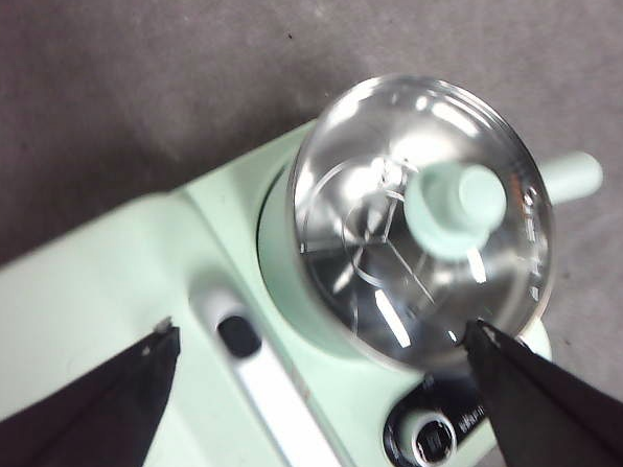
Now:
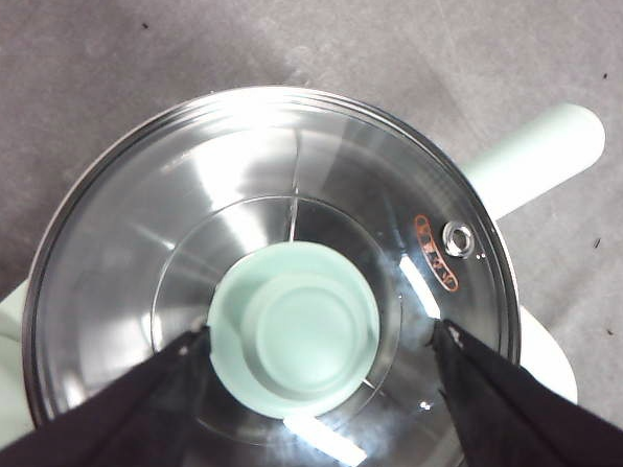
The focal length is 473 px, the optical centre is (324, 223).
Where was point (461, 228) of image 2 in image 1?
[531, 188]
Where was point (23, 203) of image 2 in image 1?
[180, 131]
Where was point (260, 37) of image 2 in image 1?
[365, 67]
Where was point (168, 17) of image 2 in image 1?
[307, 35]
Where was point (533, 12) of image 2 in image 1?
[544, 105]
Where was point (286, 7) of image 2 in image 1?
[386, 53]
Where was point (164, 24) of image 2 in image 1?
[303, 39]
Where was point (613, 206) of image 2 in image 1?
[577, 250]
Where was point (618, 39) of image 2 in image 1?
[595, 139]
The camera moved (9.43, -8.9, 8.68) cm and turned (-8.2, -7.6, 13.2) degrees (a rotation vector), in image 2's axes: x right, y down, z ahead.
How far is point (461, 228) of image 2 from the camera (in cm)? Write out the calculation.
Same point in image 1: (531, 188)
Lens distortion: small
Without the rotation = (531, 188) rotated by (8.2, 7.6, -13.2) degrees = (595, 55)
Parallax in y = 55 - 228 = -173 px
Pixels from centre = 55 - 223 = -168 px
Depth = (focal length · move down - pixels from centre · move ahead) / parallax = (473 · (-8.9) - (-168) · 8.68) / (-173) = (-4209.7 - (-1458.24)) / (-173) = -2751.46 / (-173) = 15.9 cm
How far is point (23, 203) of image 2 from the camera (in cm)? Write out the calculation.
Same point in image 1: (180, 131)
Lens distortion: small
Without the rotation = (180, 131) rotated by (8.2, 7.6, -13.2) degrees = (218, 92)
Parallax in x = 218 - 23 = 195 px
Pixels from centre = 218 - 324 = -106 px
Depth = (focal length · move right - pixels from centre · move ahead) / parallax = (473 · 9.43 - (-106) · 8.68) / 195 = (4460.39 - (-920.08)) / 195 = 5380.47 / 195 = 27.6 cm
